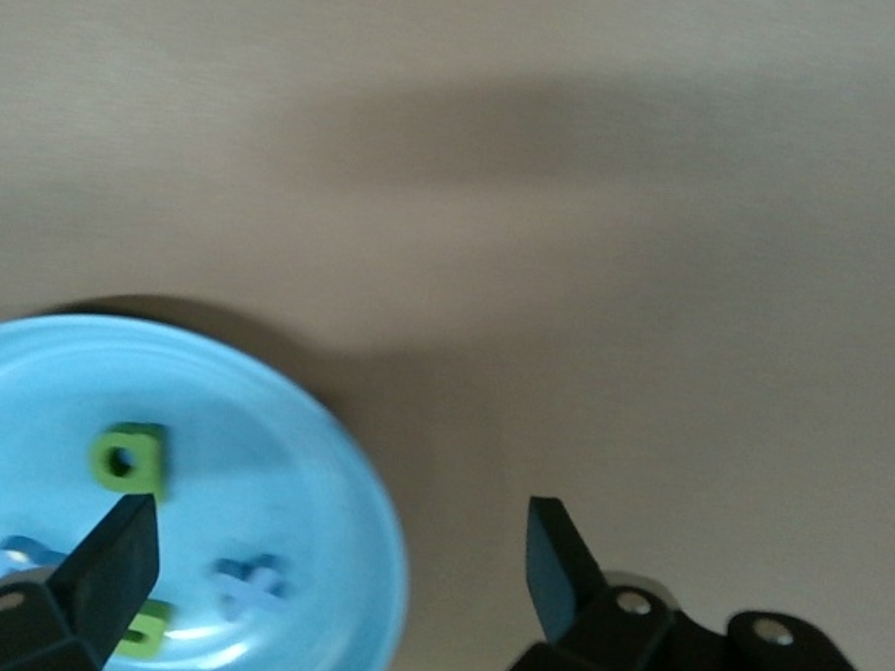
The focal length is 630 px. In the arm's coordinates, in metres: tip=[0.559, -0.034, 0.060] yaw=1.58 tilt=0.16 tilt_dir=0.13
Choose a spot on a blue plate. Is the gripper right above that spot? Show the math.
Blue plate: at (284, 579)
Spot straight below the gripper: (347, 451)
Offset right in the image ~ -0.028 m
Offset up in the image ~ -0.066 m
Image right, in the arm's axes = (cos(yaw), sin(yaw)) = (cos(1.58), sin(1.58)) = (-0.009, 1.000)
Image up, in the arm's axes = (-sin(yaw), cos(yaw)) = (-1.000, -0.009)
Move = offset right * image right + offset up * image up = -0.028 * (-0.009, 1.000) + (-0.066) * (-1.000, -0.009) = (0.066, -0.027) m
Target = tip + move = (0.559, -0.034) + (0.066, -0.027) = (0.625, -0.061) m
Distance to move = sqrt(0.066**2 + (-0.027)**2) = 0.071 m
Lined up (within 0.02 m)? 0.071 >= 0.02, so no
